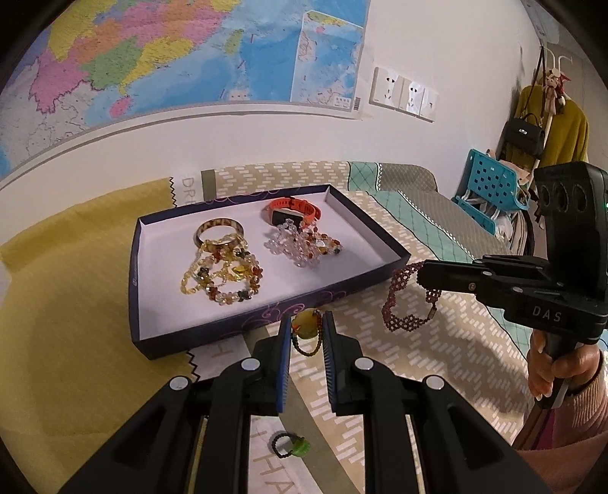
Identify the one closer to the camera: the yellow-green pendant located at column 304, row 328 or the patterned bedspread located at column 437, row 361. Answer: Of the patterned bedspread located at column 437, row 361 and the yellow-green pendant located at column 304, row 328, the one nearer the lens is the yellow-green pendant.
does pixel column 292, row 124 exceed 8 inches in distance from the camera
Return a boolean. Answer: True
distance from camera to the blue crate located at column 490, row 186? Answer: The blue crate located at column 490, row 186 sits 25.3 inches from the camera.
Is the shallow dark-blue tray located at column 159, row 289 at less than 12 inches from the camera? Return a boolean. Answer: True
hey which is further back, pixel column 432, row 182 or pixel column 376, row 90 Answer: Checking pixel column 432, row 182 against pixel column 376, row 90, the farther from the camera turns out to be pixel column 432, row 182.
